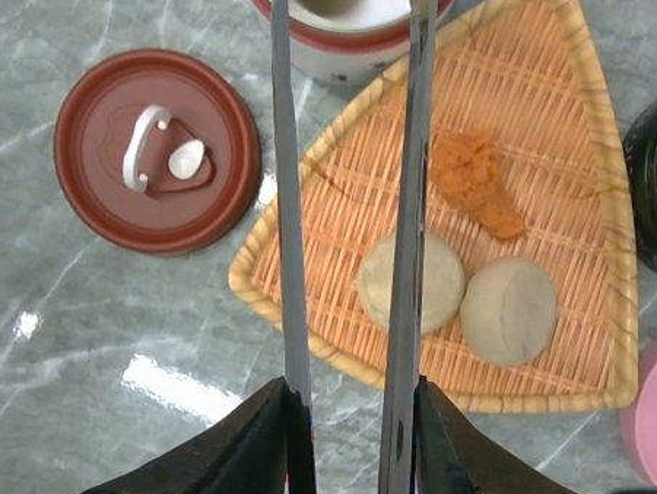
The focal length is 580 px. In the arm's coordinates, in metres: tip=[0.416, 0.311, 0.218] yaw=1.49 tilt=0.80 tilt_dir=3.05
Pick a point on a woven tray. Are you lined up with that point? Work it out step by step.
Woven tray: at (517, 69)
Where the gripper would land if lowered straight down: (365, 330)
Offset right in the image ≈ 0.081 m
Offset up in the image ≈ 0.139 m
Image right, in the arm's axes = (cos(yaw), sin(yaw)) = (cos(1.49), sin(1.49)) = (0.081, 0.997)
Image up, in the arm's axes = (-sin(yaw), cos(yaw)) = (-0.997, 0.081)
Move = offset right × image right + offset up × image up = 0.081 × (0.081, 0.997) + 0.139 × (-0.997, 0.081) = (-0.132, 0.092) m
New position = tip + move = (0.416, 0.311) + (-0.132, 0.092) = (0.284, 0.403) m
Length of the move = √((-0.132)² + 0.092²) = 0.161 m
Lined up (within 0.02 m)? 0.161 ≥ 0.02, so no
